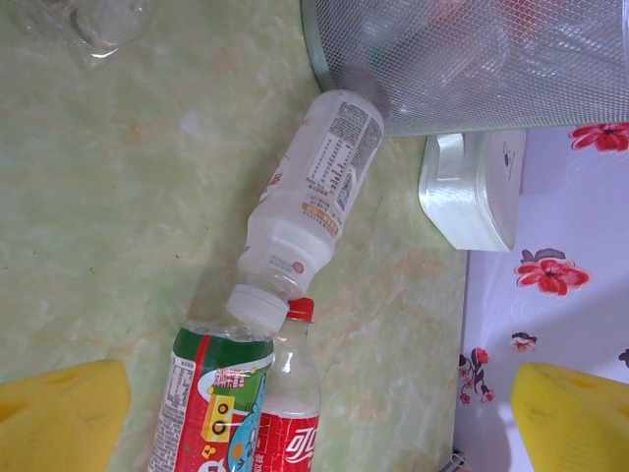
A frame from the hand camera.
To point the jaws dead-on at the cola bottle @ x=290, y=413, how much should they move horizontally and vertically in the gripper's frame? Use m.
Left 0.020 metres, down 0.162 metres
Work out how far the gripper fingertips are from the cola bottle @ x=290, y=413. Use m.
0.192 metres
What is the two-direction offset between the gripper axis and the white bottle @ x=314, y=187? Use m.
Left 0.004 metres, down 0.032 metres
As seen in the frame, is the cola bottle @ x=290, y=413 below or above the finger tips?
Below
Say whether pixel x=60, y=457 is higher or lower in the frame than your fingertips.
Lower
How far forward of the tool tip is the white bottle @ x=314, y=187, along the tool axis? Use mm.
189 millimetres
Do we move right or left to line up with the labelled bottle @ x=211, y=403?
Left
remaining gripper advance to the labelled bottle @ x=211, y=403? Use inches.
2.8 inches
